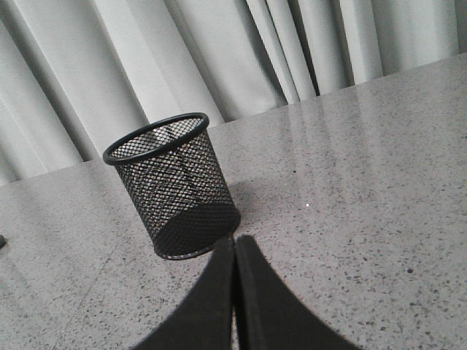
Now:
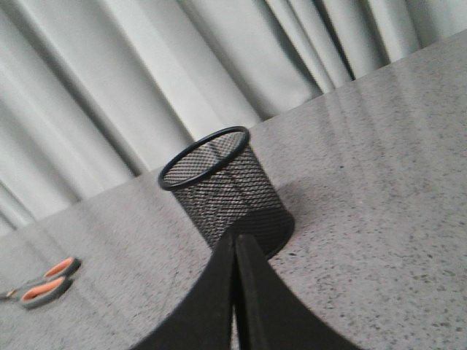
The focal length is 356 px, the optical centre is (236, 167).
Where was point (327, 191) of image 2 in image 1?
[277, 192]
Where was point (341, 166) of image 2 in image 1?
[294, 171]
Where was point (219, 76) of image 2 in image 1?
[187, 70]
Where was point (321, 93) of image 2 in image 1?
[286, 103]
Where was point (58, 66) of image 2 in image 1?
[18, 33]
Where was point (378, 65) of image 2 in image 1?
[342, 86]
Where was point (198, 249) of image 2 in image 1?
[136, 236]
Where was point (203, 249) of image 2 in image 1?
[142, 238]
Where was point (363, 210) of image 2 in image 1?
[308, 212]
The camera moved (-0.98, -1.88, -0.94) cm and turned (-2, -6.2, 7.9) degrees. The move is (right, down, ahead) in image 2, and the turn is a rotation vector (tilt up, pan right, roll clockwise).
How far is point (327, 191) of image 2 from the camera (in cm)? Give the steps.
Same point in image 1: (277, 192)
Lens distortion: small
Corrected for the turn = (277, 192) rotated by (2, 6.2, -7.9) degrees = (319, 171)
Disparity in y = 171 - 191 = -20 px
Pixels from centre = 171 - 167 = 4 px
Depth = (focal length * move down - pixels from centre * move ahead) / disparity = (356 * (-1.88) - 4 * (-0.94)) / (-20) = (-669.28 - (-3.76)) / (-20) = -665.52 / (-20) = 33.3 cm
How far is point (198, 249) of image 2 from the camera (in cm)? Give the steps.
Same point in image 1: (136, 236)
Lens distortion: small
Corrected for the turn = (136, 236) rotated by (2, 6.2, -7.9) degrees = (186, 232)
Disparity in y = 232 - 249 = -17 px
Pixels from centre = 232 - 167 = 65 px
Depth = (focal length * move down - pixels from centre * move ahead) / disparity = (356 * (-1.88) - 65 * (-0.94)) / (-17) = (-669.28 - (-61.1)) / (-17) = -608.18 / (-17) = 35.8 cm
